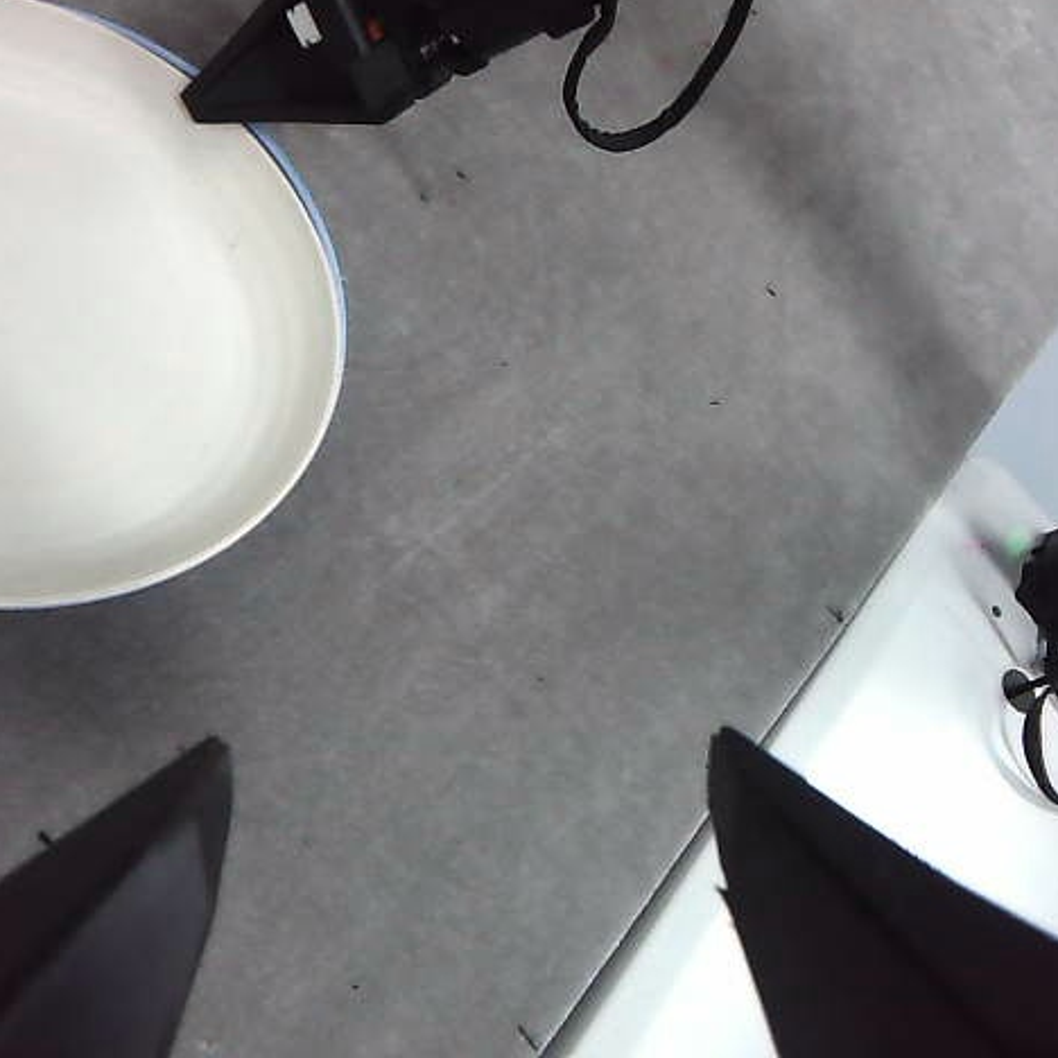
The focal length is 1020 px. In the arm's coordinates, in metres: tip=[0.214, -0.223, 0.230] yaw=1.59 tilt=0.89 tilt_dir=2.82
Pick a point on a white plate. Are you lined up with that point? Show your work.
White plate: pixel (41, 322)
Going straight down, the gripper lands at: (206, 923)
Gap right in the picture ≈ -0.072 m
Gap up in the picture ≈ 0.157 m
Picture right, in the arm's axes = (cos(yaw), sin(yaw)) = (cos(1.59), sin(1.59)) = (-0.019, 1.000)
Picture up, in the arm's axes = (-sin(yaw), cos(yaw)) = (-1.000, -0.019)
Move = gap right * picture right + gap up * picture up = -0.072 * (-0.019, 1.000) + 0.157 * (-1.000, -0.019) = (-0.156, -0.075) m
New position = tip + move = (0.214, -0.223) + (-0.156, -0.075) = (0.058, -0.298) m
Length of the move = sqrt((-0.156)^2 + (-0.075)^2) = 0.173 m
Lined up (within 0.02 m)? 0.173 >= 0.02, so no
